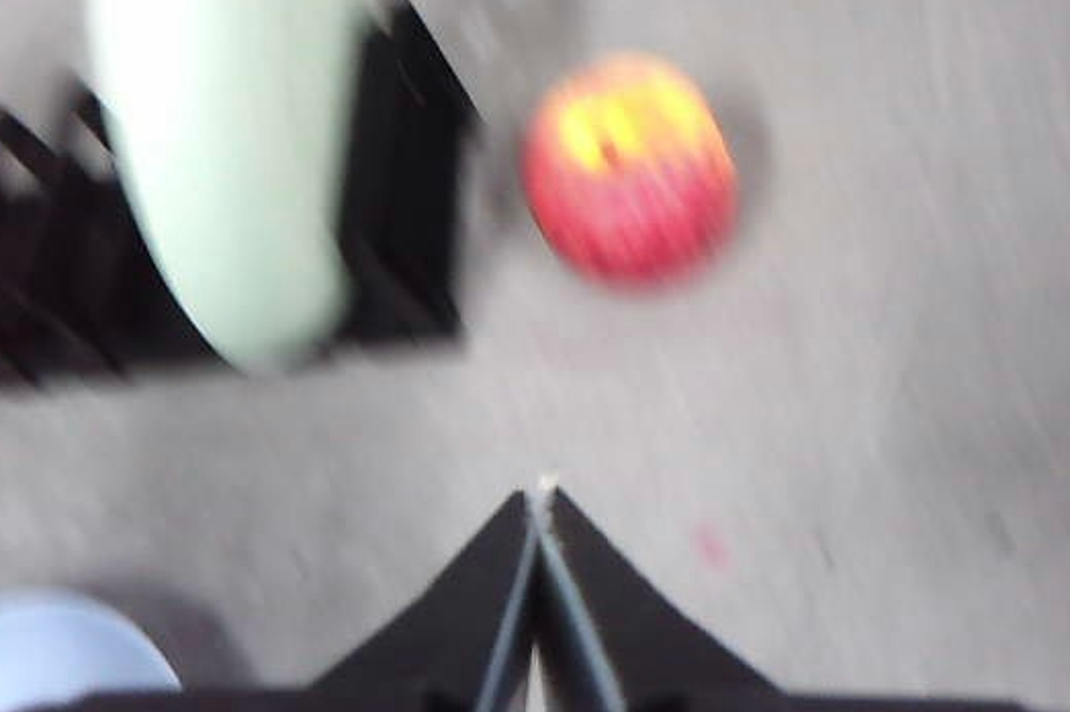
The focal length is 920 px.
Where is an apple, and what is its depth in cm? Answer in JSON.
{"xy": [631, 166], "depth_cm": 32.1}
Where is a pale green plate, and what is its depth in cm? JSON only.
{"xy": [221, 115], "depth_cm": 25.0}
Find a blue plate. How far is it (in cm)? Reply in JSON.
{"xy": [5, 694], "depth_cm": 36.9}
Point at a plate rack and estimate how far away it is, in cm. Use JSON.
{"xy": [54, 285], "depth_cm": 39.9}
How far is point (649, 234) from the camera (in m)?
0.324
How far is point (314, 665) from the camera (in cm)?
34.1
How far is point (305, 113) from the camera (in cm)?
29.8
